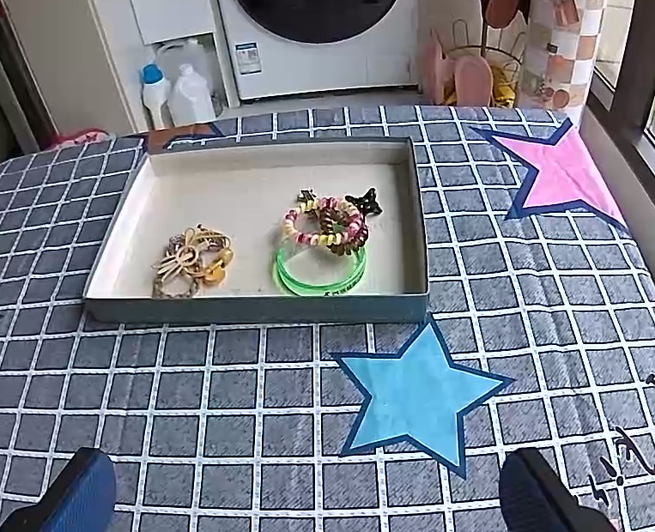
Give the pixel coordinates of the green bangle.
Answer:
(320, 272)

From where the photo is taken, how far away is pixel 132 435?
0.368 metres

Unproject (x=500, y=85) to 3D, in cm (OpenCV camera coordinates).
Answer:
(53.0, -56.1, 150.1)

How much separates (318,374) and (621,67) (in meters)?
1.231

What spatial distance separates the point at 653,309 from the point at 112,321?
48.5 centimetres

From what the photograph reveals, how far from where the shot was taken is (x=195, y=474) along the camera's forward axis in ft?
1.138

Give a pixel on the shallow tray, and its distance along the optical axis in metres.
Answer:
[112,252], 0.476 metres

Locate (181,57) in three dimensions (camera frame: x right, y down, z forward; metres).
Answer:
(-0.450, -0.667, 1.532)

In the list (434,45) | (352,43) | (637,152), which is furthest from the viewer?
(352,43)

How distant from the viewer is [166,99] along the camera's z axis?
1.480 metres

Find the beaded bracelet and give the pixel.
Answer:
(324, 225)

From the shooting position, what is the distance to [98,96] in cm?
127.8

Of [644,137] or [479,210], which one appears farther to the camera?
[644,137]

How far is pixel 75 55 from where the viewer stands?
1.164 m

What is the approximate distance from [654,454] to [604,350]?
97mm

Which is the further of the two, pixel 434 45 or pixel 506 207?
pixel 434 45

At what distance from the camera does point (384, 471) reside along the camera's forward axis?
0.339 m

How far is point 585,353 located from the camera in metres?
0.386

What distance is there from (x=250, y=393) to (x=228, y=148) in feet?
0.920

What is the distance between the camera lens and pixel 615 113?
124.5 cm
